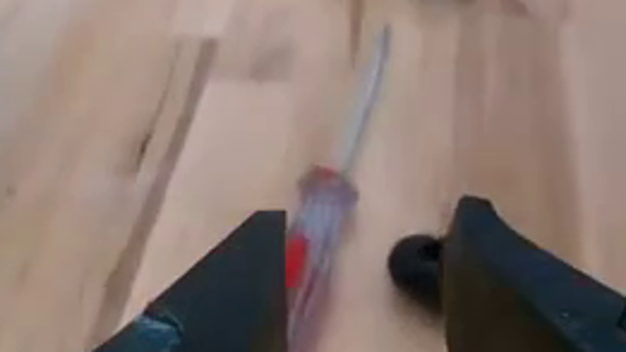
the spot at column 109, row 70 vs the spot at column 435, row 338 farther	spot at column 109, row 70
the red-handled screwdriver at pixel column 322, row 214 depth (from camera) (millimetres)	306
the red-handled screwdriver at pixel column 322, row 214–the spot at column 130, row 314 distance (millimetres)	84
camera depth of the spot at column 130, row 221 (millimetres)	332
